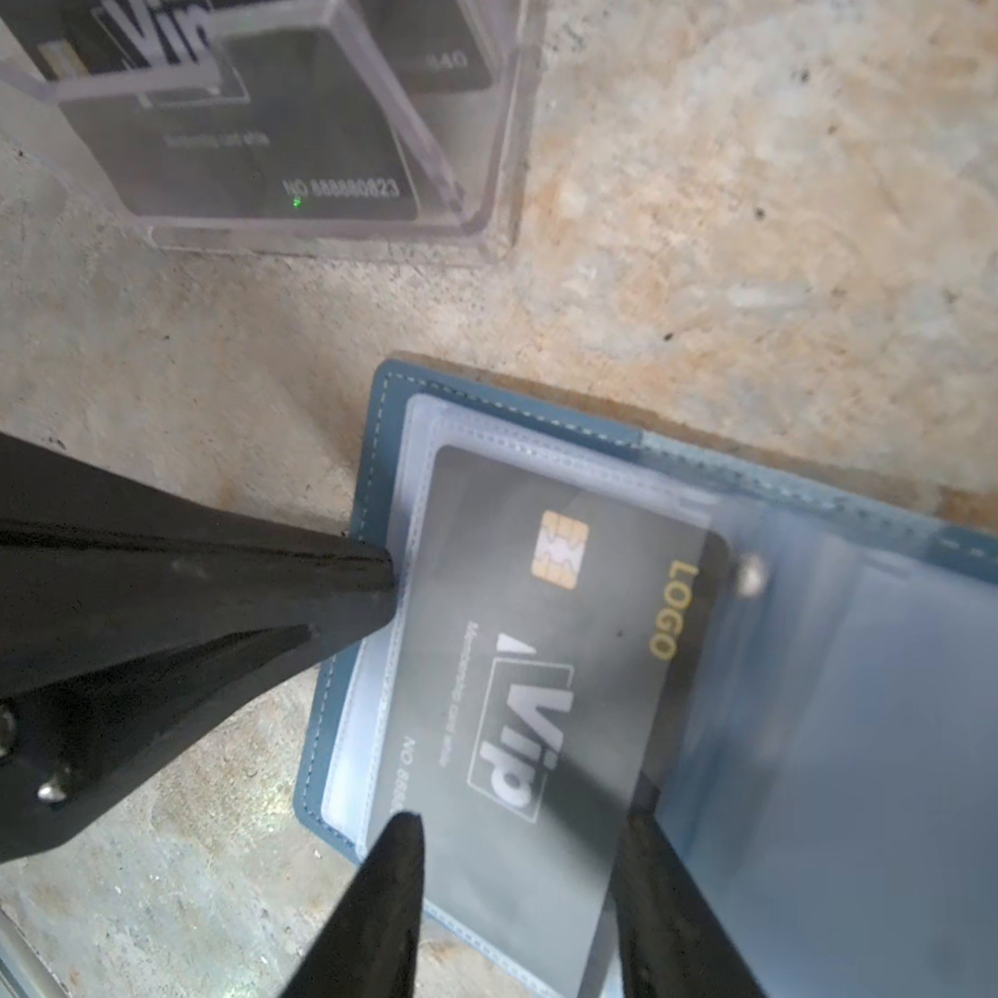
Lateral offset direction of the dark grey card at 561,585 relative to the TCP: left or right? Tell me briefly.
Right!
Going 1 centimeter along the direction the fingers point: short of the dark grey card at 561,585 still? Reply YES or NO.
YES
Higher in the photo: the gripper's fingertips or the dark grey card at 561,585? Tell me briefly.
In the photo, the dark grey card at 561,585 appears higher than the gripper's fingertips.
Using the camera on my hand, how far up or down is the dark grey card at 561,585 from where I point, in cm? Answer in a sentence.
The dark grey card at 561,585 is 2.9 centimeters up.
